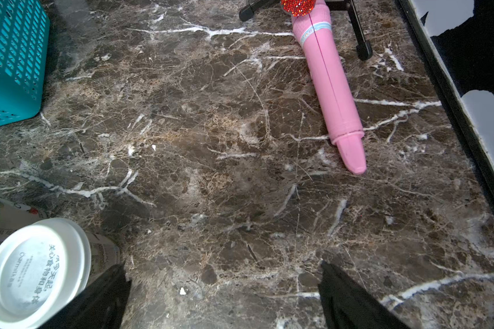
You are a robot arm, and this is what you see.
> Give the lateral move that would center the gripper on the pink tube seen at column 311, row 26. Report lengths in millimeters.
112 millimeters right.
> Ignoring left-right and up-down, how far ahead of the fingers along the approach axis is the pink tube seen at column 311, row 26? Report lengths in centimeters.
Approx. 22.9 centimeters.
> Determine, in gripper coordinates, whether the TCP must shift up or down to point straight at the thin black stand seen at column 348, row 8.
Shift up.
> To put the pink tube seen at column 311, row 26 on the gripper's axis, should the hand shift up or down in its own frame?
You'd move up.
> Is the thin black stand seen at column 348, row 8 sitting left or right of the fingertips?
Should be right.
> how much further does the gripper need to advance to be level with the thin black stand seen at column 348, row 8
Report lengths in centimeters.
24.2 centimeters along the approach axis.
